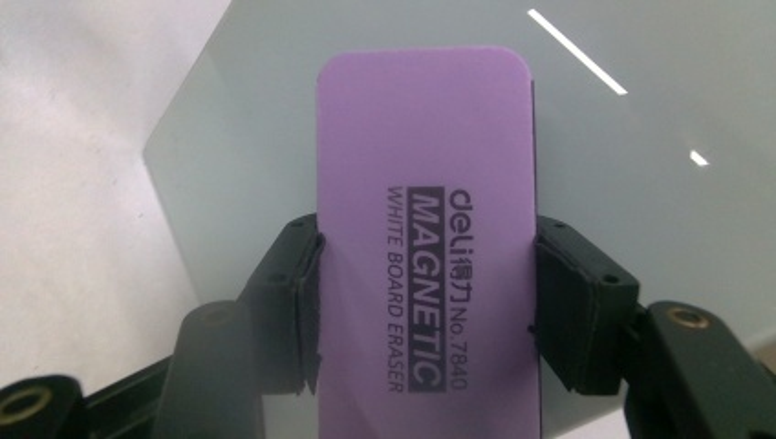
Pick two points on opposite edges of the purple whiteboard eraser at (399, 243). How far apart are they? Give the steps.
Actual span ≈ 4.4 cm
Edge pixels: (328, 243), (531, 243)
Span in pixels = 531 - 328 = 203 px
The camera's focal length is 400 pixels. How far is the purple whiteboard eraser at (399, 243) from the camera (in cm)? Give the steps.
Depth = focal length * actual span / span in pixels = 400 * 4.4 / 203 = 8.7 cm
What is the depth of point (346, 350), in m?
0.09
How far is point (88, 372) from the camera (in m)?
0.16
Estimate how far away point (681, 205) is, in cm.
10.4
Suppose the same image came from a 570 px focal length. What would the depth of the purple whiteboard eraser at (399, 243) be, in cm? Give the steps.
Depth = focal length * actual span / span in pixels = 570 * 4.4 / 203 = 12.4 cm
